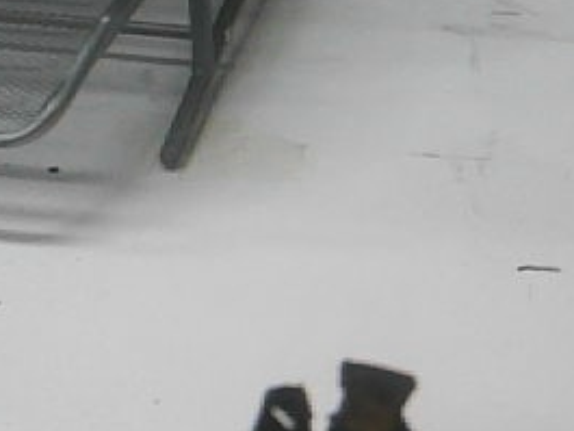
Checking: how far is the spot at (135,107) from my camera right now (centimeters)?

48.6 cm

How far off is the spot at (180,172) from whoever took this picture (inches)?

17.4 in

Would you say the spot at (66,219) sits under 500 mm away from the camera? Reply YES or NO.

YES

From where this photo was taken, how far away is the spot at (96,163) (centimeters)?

44.8 cm

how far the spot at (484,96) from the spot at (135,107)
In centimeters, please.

16.0 cm

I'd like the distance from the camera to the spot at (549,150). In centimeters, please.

44.7 cm

